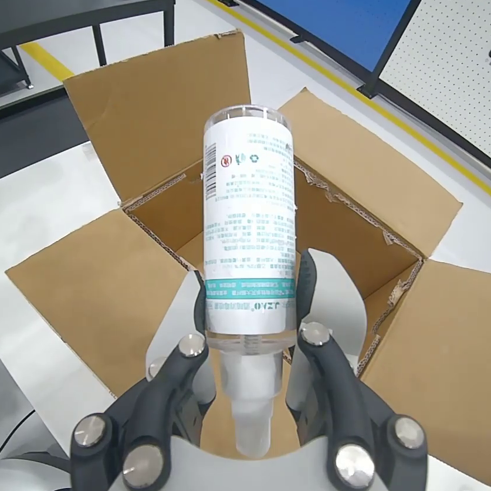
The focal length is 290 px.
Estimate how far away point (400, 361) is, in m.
0.28
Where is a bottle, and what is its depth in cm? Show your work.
Position in the image: (248, 158)
Edges: (205, 281), (294, 280)
Span in pixels = sqrt((294 - 205)^2 + (281 - 280)^2) = 89 px
Real span: about 3.6 cm
Distance = focal length * real span / span in pixels = 290 * 3.6 / 89 = 11.7 cm
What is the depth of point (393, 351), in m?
0.29
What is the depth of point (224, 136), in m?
0.11
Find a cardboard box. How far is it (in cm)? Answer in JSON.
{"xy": [446, 354], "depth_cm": 27.1}
